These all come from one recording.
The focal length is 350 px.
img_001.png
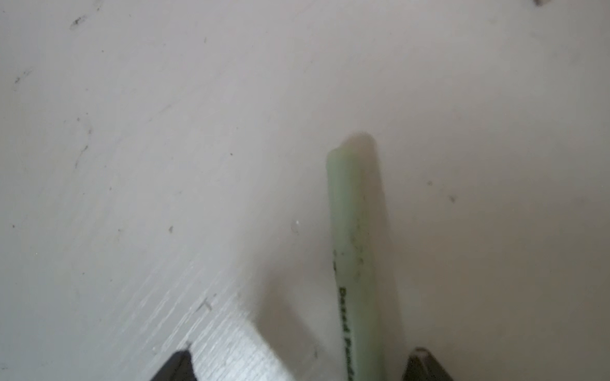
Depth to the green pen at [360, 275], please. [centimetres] 10.2
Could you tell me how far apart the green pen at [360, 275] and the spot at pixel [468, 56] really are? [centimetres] 6.7
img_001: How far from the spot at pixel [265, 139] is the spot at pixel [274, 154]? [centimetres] 0.6
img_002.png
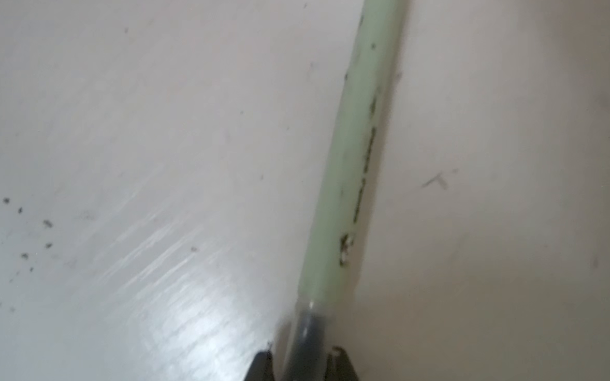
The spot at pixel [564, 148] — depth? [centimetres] 9.1
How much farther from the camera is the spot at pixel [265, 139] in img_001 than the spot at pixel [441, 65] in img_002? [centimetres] 2.4
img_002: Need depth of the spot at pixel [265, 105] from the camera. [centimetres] 10.1
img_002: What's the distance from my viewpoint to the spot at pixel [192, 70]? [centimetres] 10.3
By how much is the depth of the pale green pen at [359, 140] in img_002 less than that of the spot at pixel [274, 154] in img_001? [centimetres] 2.4
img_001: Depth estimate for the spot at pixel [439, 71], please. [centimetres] 10.4
